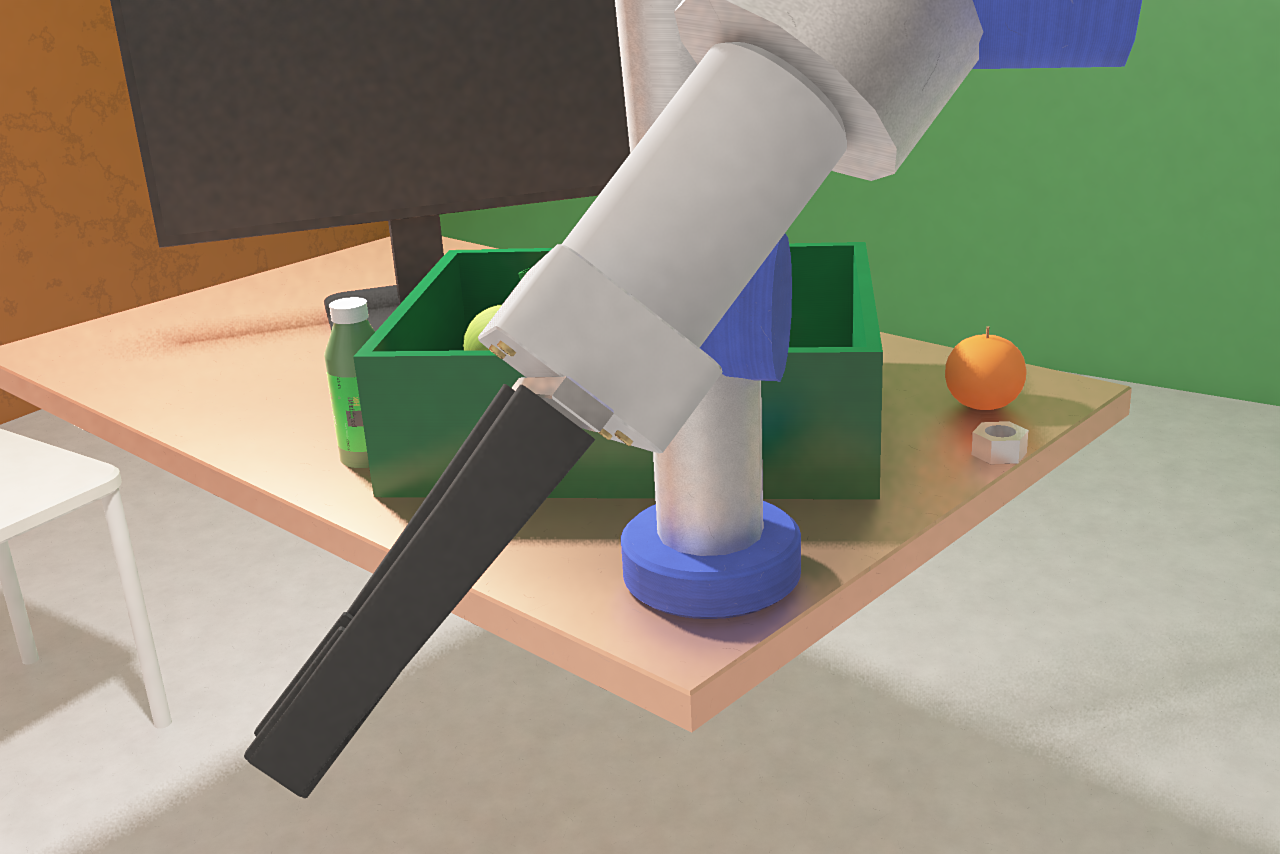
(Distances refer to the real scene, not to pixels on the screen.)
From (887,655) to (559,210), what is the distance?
2324 mm

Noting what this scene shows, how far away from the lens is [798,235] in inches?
147.77

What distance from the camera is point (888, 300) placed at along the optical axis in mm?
3664

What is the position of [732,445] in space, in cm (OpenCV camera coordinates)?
(5.9, 1.2, 84.4)

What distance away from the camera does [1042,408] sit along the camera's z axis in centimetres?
115.8

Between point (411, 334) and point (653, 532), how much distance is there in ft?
1.10

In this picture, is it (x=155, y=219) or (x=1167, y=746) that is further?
(x=1167, y=746)

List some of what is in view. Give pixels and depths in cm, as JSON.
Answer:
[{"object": "nut", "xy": [999, 442], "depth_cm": 105.1}]

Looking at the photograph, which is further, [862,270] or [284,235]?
[284,235]

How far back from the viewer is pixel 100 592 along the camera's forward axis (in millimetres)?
2622

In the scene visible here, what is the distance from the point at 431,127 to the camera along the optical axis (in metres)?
1.43

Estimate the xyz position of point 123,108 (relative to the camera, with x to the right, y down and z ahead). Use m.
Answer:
(-1.409, -0.869, 3.612)

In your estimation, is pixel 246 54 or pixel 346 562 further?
pixel 346 562

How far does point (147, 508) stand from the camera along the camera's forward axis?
116.80 inches

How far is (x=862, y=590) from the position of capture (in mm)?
915

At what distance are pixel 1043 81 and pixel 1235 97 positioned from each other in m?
0.44

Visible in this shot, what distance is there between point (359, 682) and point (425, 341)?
0.87m

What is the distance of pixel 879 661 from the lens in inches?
88.97
